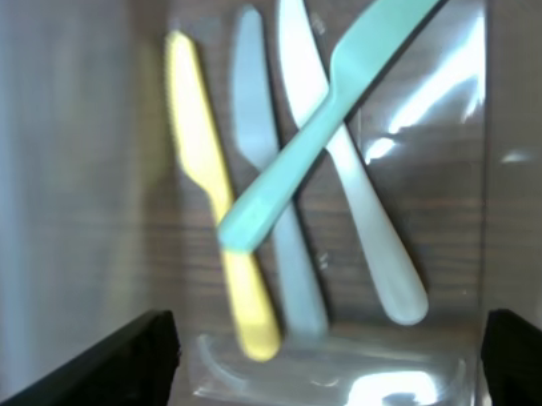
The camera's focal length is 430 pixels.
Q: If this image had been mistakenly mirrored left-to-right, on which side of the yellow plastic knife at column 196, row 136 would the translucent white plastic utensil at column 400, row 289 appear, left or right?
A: left
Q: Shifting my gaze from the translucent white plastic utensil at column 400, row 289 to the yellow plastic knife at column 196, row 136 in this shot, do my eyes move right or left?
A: left
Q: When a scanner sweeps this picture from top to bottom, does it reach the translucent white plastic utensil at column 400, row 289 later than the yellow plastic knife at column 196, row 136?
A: yes
